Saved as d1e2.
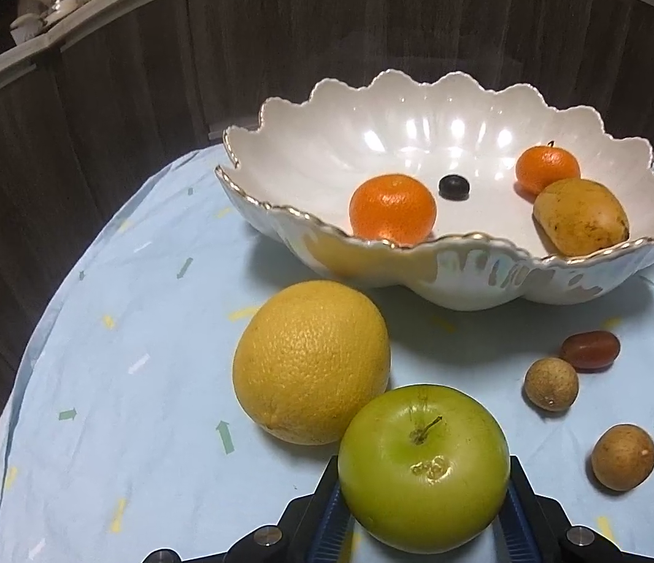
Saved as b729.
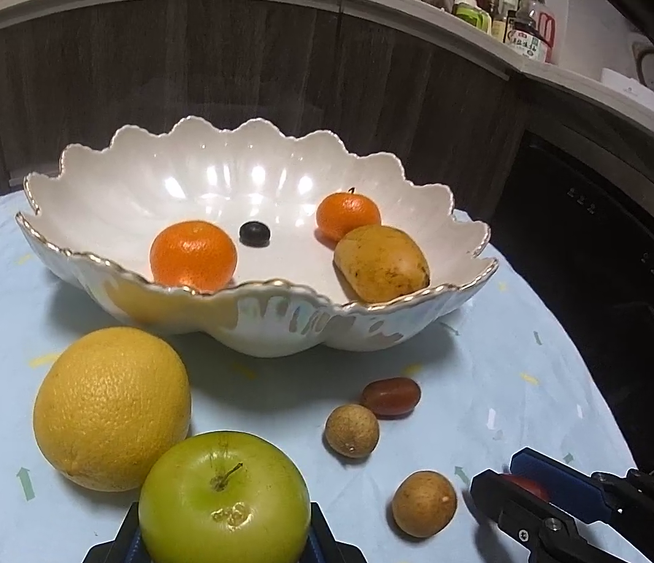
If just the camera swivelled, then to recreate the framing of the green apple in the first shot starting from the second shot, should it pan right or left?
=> Left
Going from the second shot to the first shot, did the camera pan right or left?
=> Left
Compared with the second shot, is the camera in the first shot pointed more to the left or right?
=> Left
